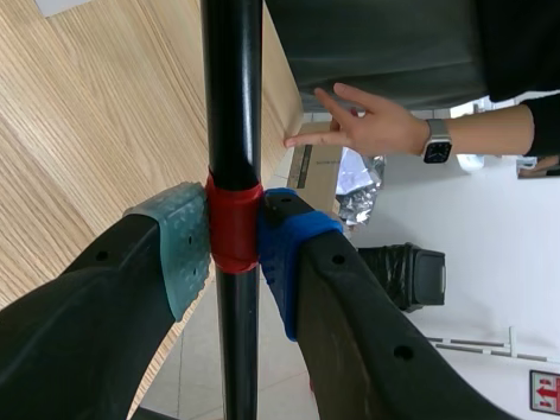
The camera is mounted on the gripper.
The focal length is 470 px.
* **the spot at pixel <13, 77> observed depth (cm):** 32.0
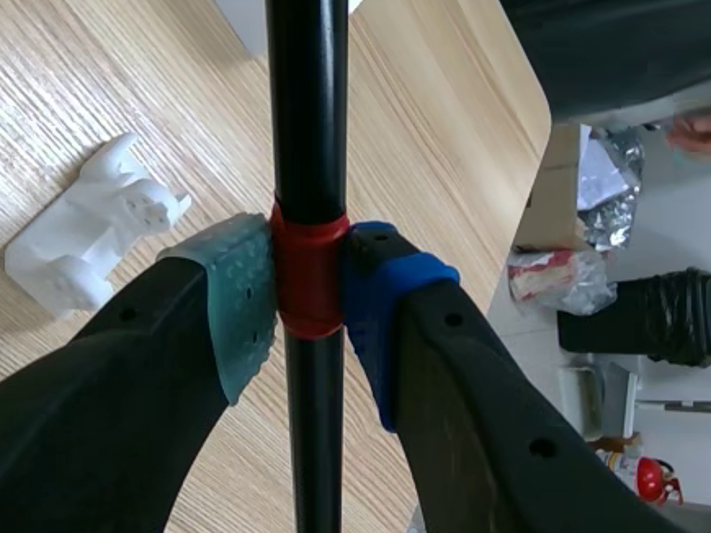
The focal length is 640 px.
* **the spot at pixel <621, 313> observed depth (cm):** 208.6
